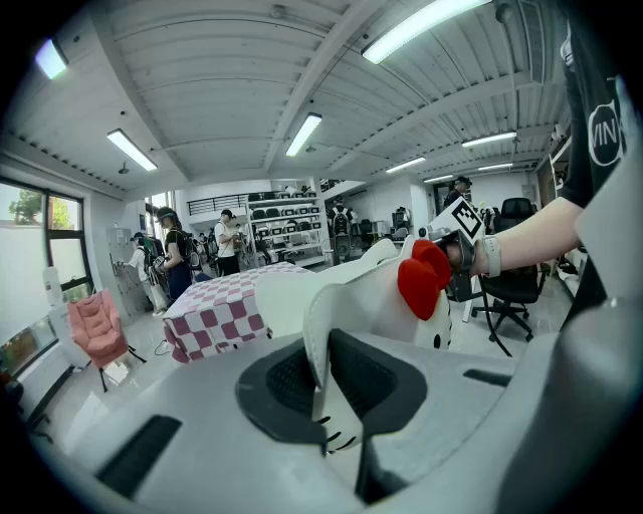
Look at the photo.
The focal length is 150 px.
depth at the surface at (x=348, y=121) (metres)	2.09
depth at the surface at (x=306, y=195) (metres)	3.78
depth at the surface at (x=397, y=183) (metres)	5.24
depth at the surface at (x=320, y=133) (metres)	2.37
